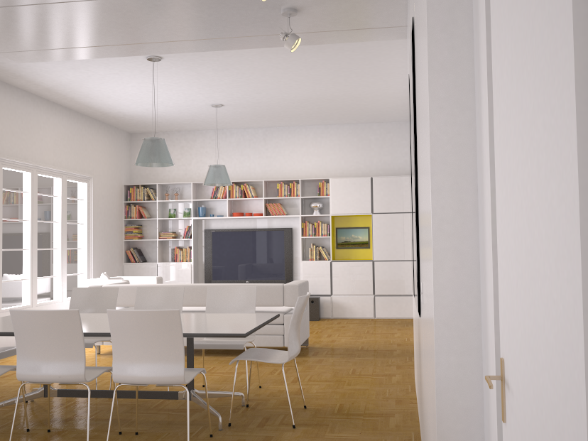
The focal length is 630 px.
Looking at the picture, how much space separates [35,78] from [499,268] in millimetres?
7850

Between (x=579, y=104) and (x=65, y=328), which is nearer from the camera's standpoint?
(x=579, y=104)

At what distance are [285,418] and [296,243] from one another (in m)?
6.83

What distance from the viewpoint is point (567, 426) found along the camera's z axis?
0.98 metres

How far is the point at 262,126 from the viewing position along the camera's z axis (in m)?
11.7

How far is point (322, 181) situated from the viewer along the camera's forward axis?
11271mm

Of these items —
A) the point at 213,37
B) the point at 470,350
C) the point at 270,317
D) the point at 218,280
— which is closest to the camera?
the point at 470,350

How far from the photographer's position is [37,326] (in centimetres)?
403

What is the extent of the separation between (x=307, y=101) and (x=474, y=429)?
788 cm

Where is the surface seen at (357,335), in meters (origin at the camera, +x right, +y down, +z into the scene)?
(0.91, 1.64, 8.98)

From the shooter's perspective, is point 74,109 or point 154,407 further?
point 74,109

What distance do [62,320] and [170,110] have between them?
21.8 ft

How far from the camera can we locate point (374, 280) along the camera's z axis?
11.0m

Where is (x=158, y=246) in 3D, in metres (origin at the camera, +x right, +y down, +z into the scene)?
(-2.50, 0.48, 11.69)

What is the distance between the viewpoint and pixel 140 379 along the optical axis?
3950 millimetres

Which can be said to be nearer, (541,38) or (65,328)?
(541,38)

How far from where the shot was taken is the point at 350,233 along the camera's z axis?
11.3 metres

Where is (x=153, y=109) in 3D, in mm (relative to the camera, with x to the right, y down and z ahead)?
(-2243, -1774, 10111)

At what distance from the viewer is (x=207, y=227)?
1180cm

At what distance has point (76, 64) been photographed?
7.58 m

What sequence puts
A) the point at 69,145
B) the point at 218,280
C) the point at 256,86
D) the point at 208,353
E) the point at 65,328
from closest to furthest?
the point at 65,328
the point at 208,353
the point at 256,86
the point at 69,145
the point at 218,280

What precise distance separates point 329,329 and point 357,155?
3421 mm

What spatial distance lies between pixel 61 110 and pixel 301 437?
23.7 feet
